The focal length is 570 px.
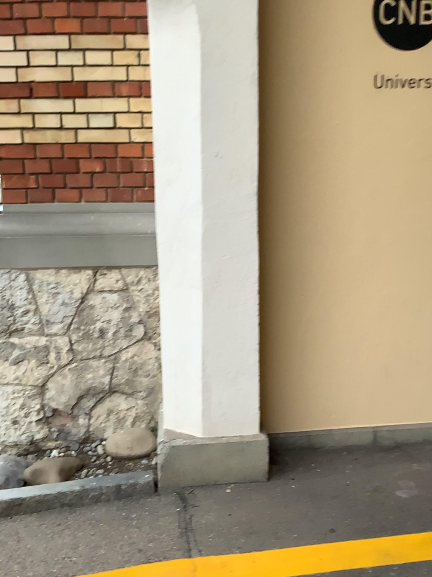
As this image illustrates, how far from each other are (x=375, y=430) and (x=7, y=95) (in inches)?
96.3

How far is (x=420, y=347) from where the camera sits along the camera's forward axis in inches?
112

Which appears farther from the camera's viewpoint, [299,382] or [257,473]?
[299,382]

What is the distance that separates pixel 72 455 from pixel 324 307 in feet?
4.69

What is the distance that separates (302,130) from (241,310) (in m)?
0.87

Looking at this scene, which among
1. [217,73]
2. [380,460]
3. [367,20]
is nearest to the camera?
[217,73]

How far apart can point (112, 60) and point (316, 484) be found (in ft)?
7.12

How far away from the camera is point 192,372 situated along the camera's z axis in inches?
98.8

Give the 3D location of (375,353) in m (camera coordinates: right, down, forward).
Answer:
(0.79, 0.32, 2.83)

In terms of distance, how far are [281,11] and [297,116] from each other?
447 mm

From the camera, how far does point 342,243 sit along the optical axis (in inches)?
106

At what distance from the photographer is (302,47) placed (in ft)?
8.17

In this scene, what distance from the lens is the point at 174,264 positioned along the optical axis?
248cm

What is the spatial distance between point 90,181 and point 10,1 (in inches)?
35.0

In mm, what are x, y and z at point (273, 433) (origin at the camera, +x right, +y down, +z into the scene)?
(286, 724, 2857)

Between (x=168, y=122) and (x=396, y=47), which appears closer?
(x=168, y=122)

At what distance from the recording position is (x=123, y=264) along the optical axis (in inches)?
110

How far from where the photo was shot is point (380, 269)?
2.74m

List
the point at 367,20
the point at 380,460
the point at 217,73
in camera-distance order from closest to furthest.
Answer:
the point at 217,73, the point at 367,20, the point at 380,460

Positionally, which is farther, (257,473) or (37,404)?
(37,404)

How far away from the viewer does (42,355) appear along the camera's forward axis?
9.42 feet

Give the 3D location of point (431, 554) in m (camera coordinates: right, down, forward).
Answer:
(0.78, 0.96, 2.08)

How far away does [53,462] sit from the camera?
2755 millimetres
